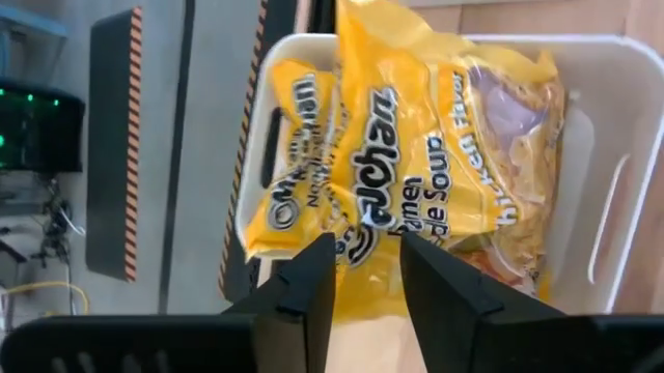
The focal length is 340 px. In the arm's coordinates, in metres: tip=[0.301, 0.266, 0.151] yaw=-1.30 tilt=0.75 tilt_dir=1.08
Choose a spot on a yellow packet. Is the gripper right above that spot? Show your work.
Yellow packet: pixel (415, 136)
Going straight down, the gripper lands at: (383, 247)
Error right in the picture ≈ 0.010 m
Error up in the picture ≈ 0.041 m
Picture right, in the arm's axes = (cos(yaw), sin(yaw)) = (cos(-1.30), sin(-1.30)) = (0.267, -0.964)
Picture up, in the arm's axes = (-sin(yaw), cos(yaw)) = (0.964, 0.267)
Move = error right · picture right + error up · picture up = 0.010 · (0.267, -0.964) + 0.041 · (0.964, 0.267) = (0.042, 0.001) m
New position = tip + move = (0.301, 0.266) + (0.042, 0.001) = (0.343, 0.267) m
Distance to move = √(0.042² + 0.001²) = 0.042 m
Lined up (within 0.02 m)? 0.042 ≥ 0.02, so no
